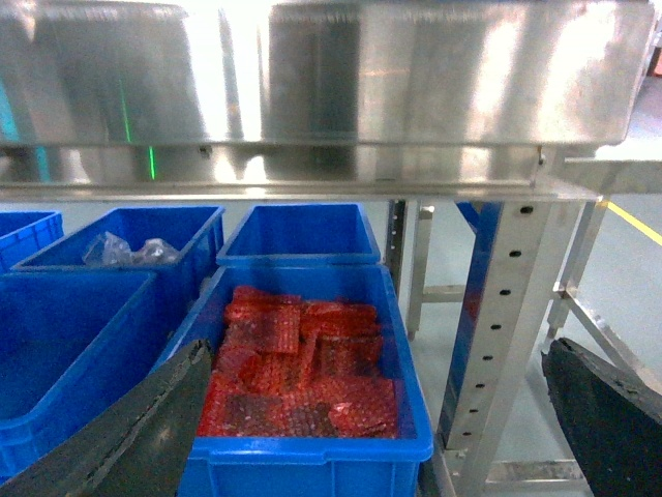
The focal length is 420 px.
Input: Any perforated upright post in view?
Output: Yep.
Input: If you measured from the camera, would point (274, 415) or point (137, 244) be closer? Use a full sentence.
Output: Comparing point (274, 415) with point (137, 244), the nearer to the camera is point (274, 415).
